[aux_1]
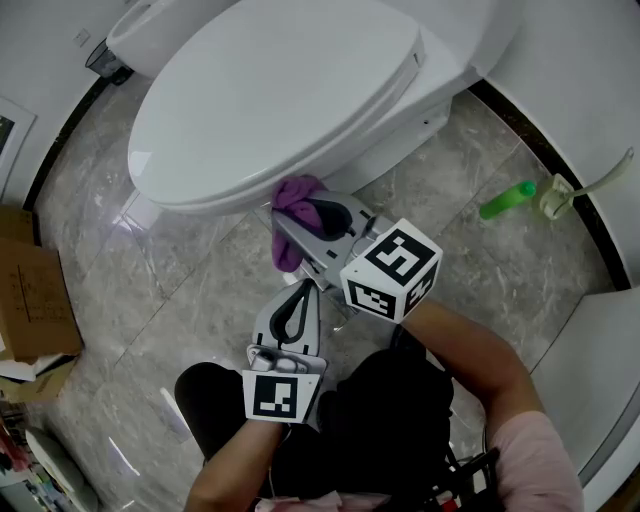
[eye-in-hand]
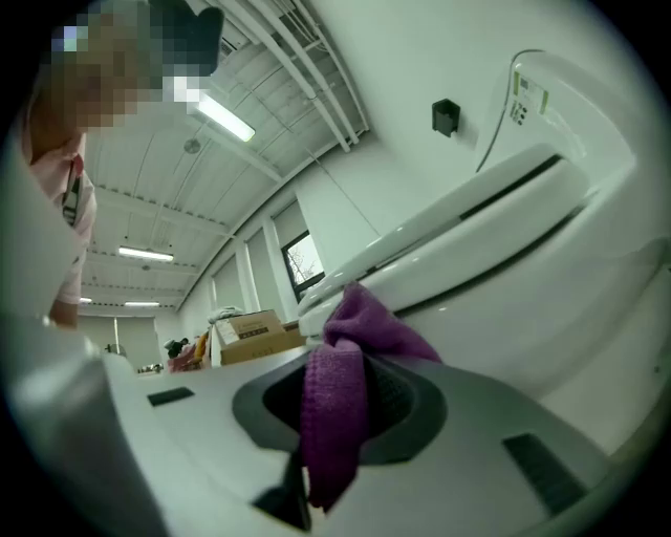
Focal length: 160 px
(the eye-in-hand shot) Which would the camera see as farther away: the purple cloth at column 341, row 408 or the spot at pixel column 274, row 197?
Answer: I think the spot at pixel column 274, row 197.
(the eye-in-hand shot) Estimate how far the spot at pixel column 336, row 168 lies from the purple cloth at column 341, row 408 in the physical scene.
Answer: It's about 2.61 meters.
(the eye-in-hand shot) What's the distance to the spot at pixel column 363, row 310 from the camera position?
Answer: Looks like 0.10 meters.
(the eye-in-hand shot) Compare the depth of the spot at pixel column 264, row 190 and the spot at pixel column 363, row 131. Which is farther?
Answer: The spot at pixel column 264, row 190, by depth.
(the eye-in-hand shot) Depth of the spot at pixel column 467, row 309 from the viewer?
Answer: It's 0.07 meters away.
